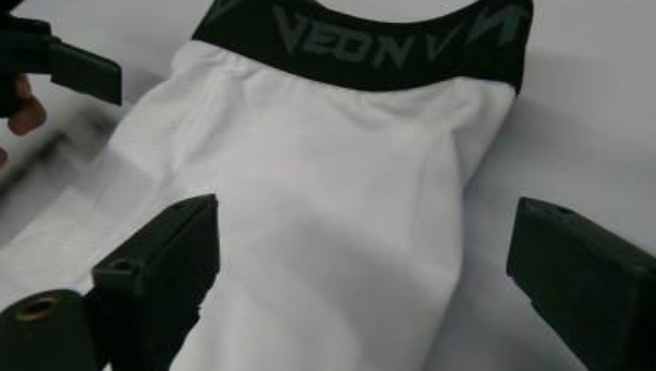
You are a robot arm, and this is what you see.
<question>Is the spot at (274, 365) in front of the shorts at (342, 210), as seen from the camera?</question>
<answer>Yes.</answer>
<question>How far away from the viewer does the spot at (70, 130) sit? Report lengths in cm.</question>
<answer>I'd estimate 24.1 centimetres.</answer>
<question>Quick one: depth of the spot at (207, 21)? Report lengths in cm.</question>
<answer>Its depth is about 17.3 centimetres.</answer>
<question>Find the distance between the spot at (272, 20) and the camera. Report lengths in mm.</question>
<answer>Roughly 162 millimetres from the viewpoint.</answer>
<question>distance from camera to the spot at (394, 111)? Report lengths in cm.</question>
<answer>About 13.7 centimetres.</answer>
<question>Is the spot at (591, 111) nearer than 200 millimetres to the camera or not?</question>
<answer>Yes.</answer>
